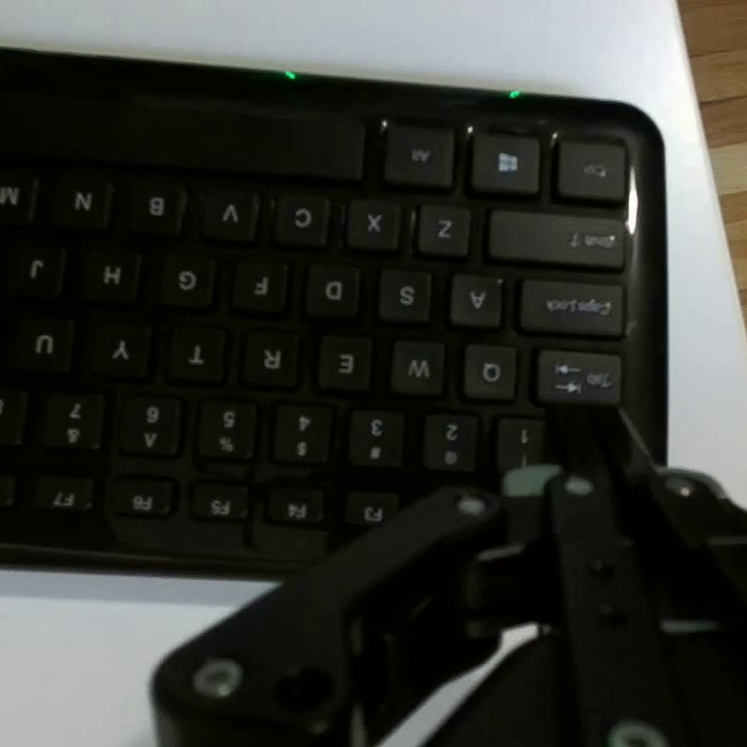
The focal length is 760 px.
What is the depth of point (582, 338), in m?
0.204
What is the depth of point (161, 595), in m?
0.208
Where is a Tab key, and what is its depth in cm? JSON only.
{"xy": [580, 379], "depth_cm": 20.0}
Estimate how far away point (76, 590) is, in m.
0.207
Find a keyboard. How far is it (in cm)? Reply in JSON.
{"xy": [226, 281], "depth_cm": 20.0}
